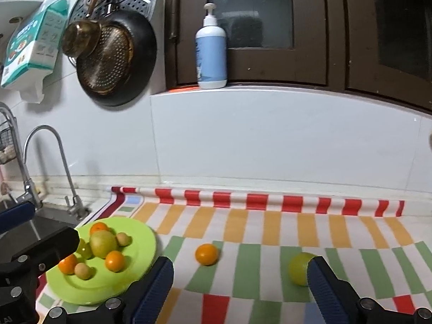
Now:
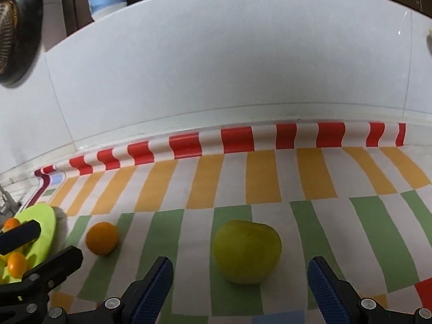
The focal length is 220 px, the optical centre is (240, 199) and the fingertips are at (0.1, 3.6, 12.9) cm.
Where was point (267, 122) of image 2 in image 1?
[312, 195]
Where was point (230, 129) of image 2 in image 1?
[289, 196]
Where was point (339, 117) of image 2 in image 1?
[359, 195]
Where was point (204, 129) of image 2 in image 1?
[272, 193]
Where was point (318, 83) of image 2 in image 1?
[349, 172]
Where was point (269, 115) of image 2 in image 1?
[314, 190]
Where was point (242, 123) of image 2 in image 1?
[296, 193]
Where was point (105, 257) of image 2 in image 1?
[206, 267]
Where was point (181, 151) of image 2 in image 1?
[252, 205]
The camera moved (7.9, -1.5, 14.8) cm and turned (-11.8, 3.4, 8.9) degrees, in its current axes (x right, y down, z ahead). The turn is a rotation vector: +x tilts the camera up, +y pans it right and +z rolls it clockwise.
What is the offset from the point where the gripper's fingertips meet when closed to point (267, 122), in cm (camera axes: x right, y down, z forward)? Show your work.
Match in image 1: (312, 195)
Lens distortion: too large to triangulate
Estimated depth ~ 28.6 cm
Right of the camera ~ 3.7 cm
Down from the camera ~ -10.4 cm
Offset = (right, down, depth) - fingertips = (3.7, -10.4, 28.6) - (0.1, 3.6, 12.9) = (3.6, -14.0, 15.7) cm
Would the fingertips close on that exact spot? no
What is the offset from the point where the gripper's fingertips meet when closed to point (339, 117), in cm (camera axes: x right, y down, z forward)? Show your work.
Match in image 1: (359, 195)
Lens distortion: too large to triangulate
Estimated depth ~ 28.6 cm
Right of the camera ~ 14.8 cm
Down from the camera ~ -12.1 cm
Offset = (right, down, depth) - fingertips = (14.8, -12.1, 28.6) - (0.1, 3.6, 12.9) = (14.7, -15.7, 15.7) cm
Would the fingertips close on that exact spot? no
